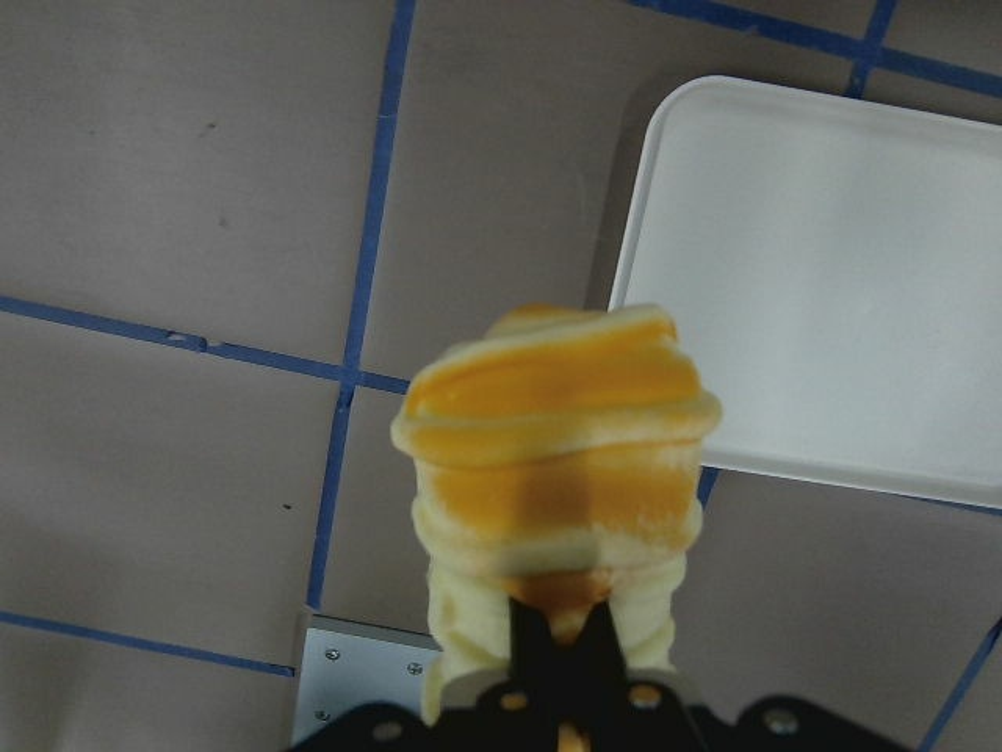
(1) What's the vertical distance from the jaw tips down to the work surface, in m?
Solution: 0.286
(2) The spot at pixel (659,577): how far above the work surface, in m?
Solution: 0.287
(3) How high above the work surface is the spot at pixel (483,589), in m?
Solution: 0.291
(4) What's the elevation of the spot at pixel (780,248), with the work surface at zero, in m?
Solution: 0.000
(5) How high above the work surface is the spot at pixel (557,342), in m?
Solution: 0.270
